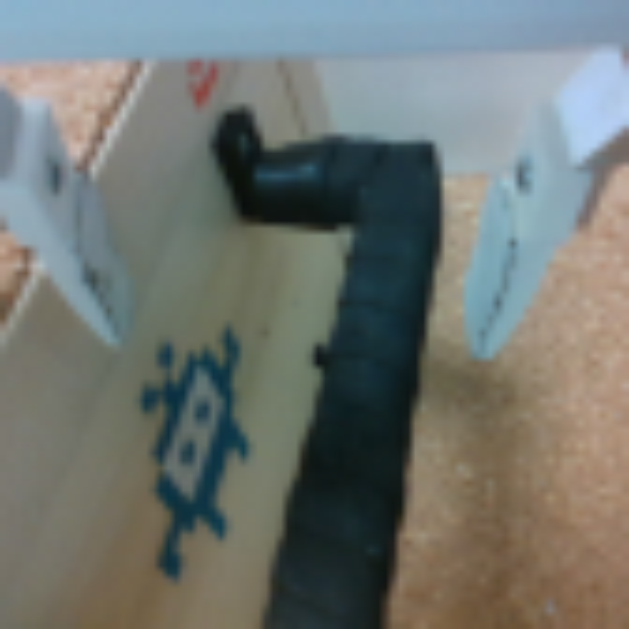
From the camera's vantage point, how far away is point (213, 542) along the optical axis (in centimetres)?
28.4

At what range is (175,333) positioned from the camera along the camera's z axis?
0.254 meters

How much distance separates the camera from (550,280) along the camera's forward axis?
0.419 meters

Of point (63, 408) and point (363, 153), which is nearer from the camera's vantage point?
point (63, 408)

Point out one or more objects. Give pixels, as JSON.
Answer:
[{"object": "black cable chain", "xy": [370, 340]}]

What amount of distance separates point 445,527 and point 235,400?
118 millimetres

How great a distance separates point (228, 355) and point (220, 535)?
66mm

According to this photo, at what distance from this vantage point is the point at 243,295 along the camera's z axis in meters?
0.300

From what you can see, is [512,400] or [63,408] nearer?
[63,408]

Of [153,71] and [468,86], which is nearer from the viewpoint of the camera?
[153,71]

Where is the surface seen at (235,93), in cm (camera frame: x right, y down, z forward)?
(-3.2, -8.2, 29.2)

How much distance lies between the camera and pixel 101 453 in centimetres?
21.9

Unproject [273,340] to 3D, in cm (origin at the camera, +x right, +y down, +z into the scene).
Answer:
(-2.0, 1.1, 32.9)

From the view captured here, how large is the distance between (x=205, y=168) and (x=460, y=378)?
185 millimetres

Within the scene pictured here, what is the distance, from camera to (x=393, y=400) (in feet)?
0.692

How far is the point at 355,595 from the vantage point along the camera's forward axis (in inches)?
7.15

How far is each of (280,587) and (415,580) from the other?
0.555ft

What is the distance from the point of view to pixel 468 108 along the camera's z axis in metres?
0.444
